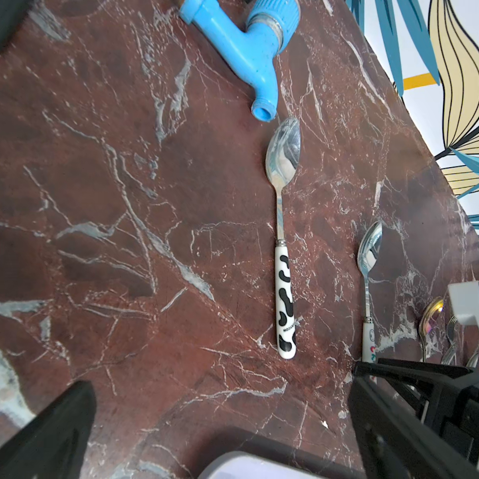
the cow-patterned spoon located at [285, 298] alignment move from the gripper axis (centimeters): 5.0 right and 4.7 down
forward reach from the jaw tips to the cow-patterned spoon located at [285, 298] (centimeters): 10.7
